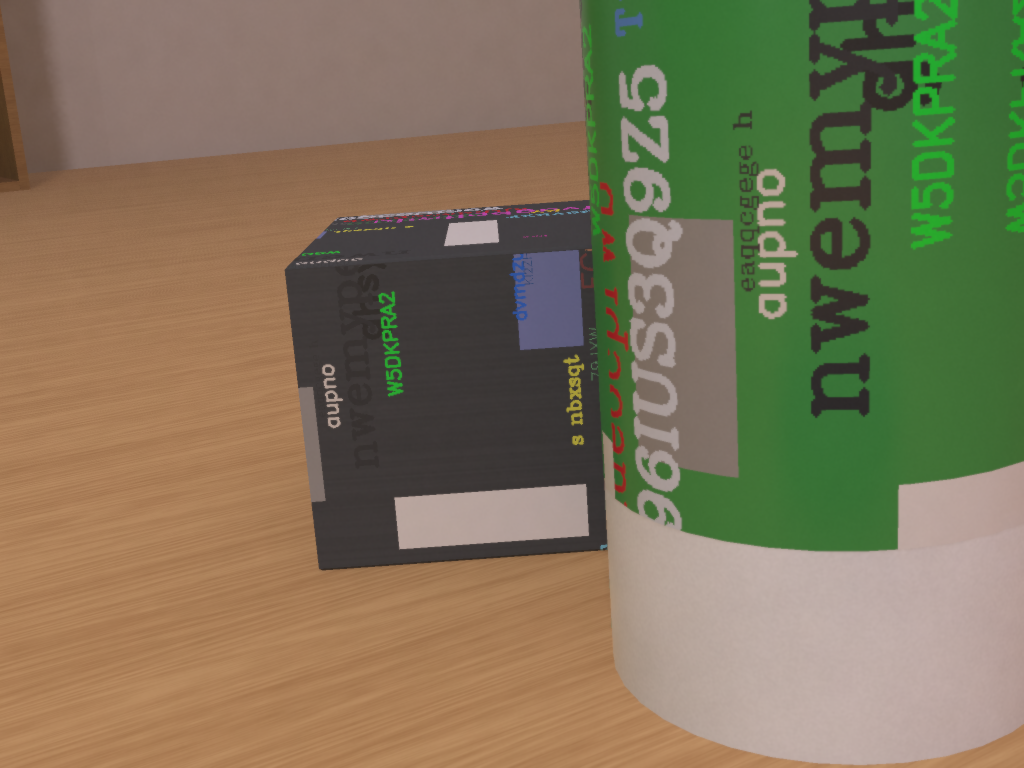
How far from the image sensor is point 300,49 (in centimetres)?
250.6

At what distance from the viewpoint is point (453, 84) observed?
8.854 ft

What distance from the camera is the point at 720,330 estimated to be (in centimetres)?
20.0

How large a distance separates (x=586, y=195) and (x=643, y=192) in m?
0.997

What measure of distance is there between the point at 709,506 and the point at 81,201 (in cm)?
147.6

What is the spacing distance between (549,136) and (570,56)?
614 millimetres

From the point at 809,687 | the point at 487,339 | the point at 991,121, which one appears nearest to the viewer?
the point at 991,121

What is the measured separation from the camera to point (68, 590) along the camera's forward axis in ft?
1.020

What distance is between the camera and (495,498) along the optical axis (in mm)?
308

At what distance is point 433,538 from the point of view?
0.310 metres

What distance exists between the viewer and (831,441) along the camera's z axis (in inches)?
7.76

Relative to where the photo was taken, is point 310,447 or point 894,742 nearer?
point 894,742

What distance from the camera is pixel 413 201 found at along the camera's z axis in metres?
1.248

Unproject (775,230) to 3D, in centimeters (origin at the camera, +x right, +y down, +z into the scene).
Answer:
(4.2, -2.4, 19.1)

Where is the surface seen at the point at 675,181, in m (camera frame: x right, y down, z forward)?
(0.027, -0.033, 0.199)

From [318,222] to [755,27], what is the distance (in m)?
0.960

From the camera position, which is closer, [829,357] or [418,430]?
[829,357]
